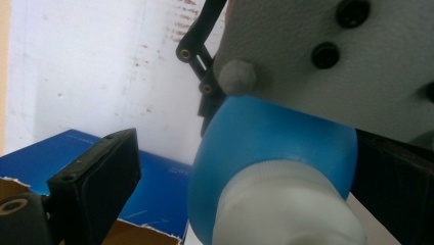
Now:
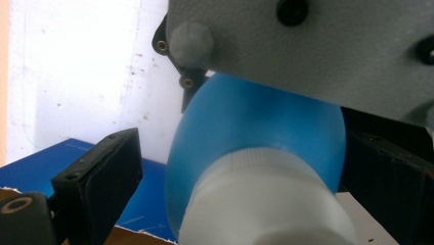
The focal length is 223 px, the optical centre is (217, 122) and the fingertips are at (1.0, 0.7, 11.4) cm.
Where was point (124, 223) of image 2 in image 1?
[127, 216]
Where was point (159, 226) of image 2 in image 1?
[162, 220]
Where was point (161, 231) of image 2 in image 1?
[164, 226]
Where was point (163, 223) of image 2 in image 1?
[166, 217]
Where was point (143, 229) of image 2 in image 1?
[147, 223]
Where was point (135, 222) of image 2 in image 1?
[138, 215]
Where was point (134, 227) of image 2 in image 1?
[137, 221]
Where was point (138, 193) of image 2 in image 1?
[138, 191]
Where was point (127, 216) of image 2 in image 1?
[130, 210]
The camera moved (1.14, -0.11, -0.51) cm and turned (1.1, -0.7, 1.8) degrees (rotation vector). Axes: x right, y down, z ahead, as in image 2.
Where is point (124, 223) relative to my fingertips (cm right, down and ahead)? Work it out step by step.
Same point in image 1: (127, 216)
Lens distortion: small
Corrected for the turn = (127, 216) rotated by (-1.1, 0.7, -1.8) degrees = (132, 223)
Parallax in x = 132 - 124 = 8 px, too small to triangulate
Estimated depth ~ 25.2 cm
Right of the camera = (x - centre x) * depth / focal length = (124 - 217) * 25.2 / 223 = -10.5 cm
Down from the camera = (y - centre y) * depth / focal length = (223 - 122) * 25.2 / 223 = 11.4 cm
From the fingertips = (right, down, depth) - fingertips = (-10.5, 11.4, 25.2) - (1.0, 0.7, 11.4) = (-11.5, 10.7, 13.8) cm
Would closing now pinch that exact spot? no
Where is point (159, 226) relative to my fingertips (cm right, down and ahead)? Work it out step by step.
Same point in image 1: (162, 220)
Lens distortion: small
Corrected for the turn = (162, 220) rotated by (-1.1, 0.7, -1.8) degrees = (168, 227)
Parallax in x = 168 - 159 = 9 px, too small to triangulate
Estimated depth ~ 26.1 cm
Right of the camera = (x - centre x) * depth / focal length = (159 - 217) * 26.1 / 223 = -6.8 cm
Down from the camera = (y - centre y) * depth / focal length = (226 - 122) * 26.1 / 223 = 12.2 cm
From the fingertips = (right, down, depth) - fingertips = (-6.8, 12.2, 26.1) - (1.0, 0.7, 11.4) = (-7.8, 11.5, 14.7) cm
Would closing now pinch that exact spot? no
